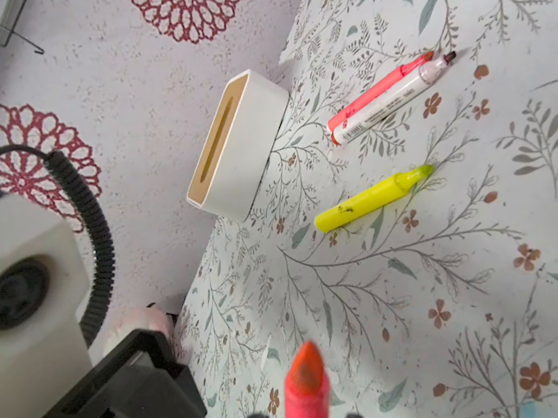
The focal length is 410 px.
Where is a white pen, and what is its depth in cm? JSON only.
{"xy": [426, 74], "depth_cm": 28.2}
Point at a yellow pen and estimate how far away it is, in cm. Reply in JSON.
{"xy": [393, 188], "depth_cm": 27.4}
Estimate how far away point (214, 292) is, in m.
0.547
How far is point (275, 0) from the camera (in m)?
0.685
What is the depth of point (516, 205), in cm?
20.3
